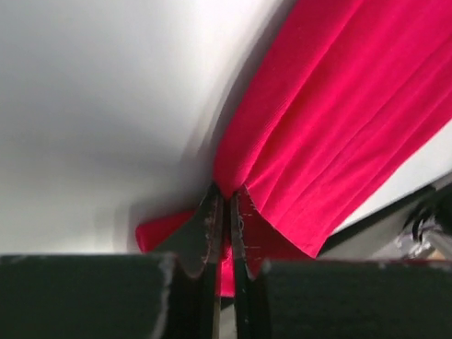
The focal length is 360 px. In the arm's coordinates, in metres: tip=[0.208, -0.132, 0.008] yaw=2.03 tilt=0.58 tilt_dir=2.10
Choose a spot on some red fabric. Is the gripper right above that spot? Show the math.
Red fabric: at (375, 82)
Spot straight below the gripper: (222, 187)
Offset right in the image ≈ 0.085 m
Offset up in the image ≈ 0.018 m
Image right, in the arm's axes = (cos(yaw), sin(yaw)) = (cos(2.03), sin(2.03)) = (-0.443, 0.896)
Image up, in the arm's axes = (-sin(yaw), cos(yaw)) = (-0.896, -0.443)
Move = offset right × image right + offset up × image up = 0.085 × (-0.443, 0.896) + 0.018 × (-0.896, -0.443) = (-0.054, 0.068) m
Target = tip + move = (0.208, -0.132) + (-0.054, 0.068) = (0.154, -0.064) m
Length of the move = √((-0.054)² + 0.068²) = 0.087 m
Lined up (within 0.02 m)? 0.087 ≥ 0.02, so no
